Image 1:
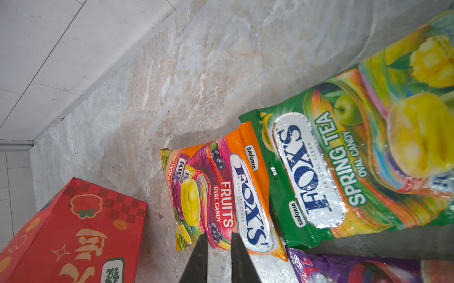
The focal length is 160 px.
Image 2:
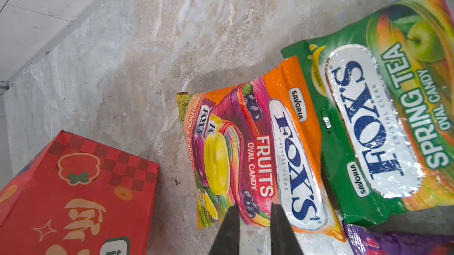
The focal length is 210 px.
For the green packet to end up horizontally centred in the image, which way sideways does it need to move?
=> left
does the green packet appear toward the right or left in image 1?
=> right
